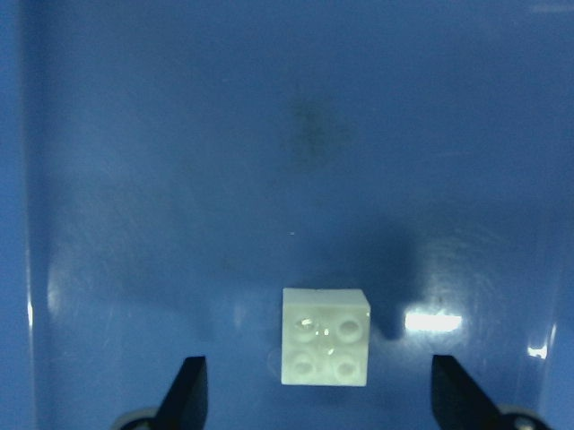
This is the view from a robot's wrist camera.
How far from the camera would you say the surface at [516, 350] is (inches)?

7.2

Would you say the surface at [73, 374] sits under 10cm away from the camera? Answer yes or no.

No.

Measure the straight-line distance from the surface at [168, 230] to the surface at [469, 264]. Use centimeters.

12.8

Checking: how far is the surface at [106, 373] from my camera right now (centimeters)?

18.8

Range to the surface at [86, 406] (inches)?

7.5

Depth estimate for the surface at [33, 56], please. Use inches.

6.4

